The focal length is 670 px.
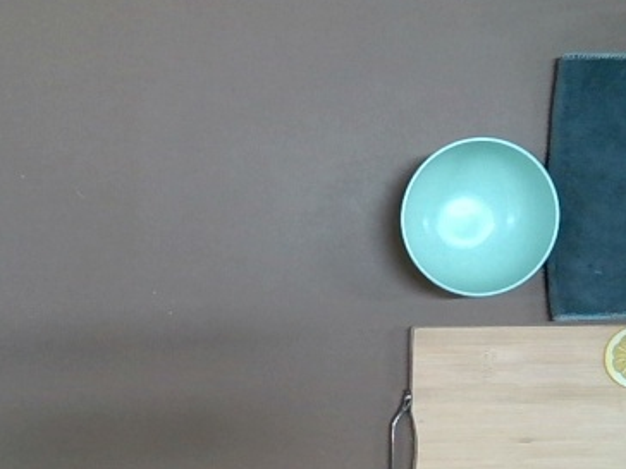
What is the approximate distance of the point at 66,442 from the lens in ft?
1.994

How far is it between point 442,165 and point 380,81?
9.8 centimetres

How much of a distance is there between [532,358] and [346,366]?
170 mm

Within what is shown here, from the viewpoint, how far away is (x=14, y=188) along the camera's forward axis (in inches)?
24.06

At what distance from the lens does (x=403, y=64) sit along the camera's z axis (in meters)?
0.627

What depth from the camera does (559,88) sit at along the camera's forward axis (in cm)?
62.9

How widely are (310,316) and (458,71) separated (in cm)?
26.0

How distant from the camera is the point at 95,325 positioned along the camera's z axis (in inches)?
24.07

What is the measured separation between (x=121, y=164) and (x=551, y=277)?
410 millimetres

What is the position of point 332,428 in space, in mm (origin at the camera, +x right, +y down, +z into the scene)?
(19, 184, 619)

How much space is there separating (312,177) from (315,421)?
229 mm

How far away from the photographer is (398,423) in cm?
61.8

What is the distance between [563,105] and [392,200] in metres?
0.173

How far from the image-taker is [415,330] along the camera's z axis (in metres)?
0.614

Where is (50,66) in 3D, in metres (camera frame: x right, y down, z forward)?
(-0.242, -0.154, 0.614)

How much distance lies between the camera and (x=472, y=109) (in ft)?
2.064

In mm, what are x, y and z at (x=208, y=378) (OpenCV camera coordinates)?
(-99, 137, 615)

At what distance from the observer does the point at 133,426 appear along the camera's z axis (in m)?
0.611
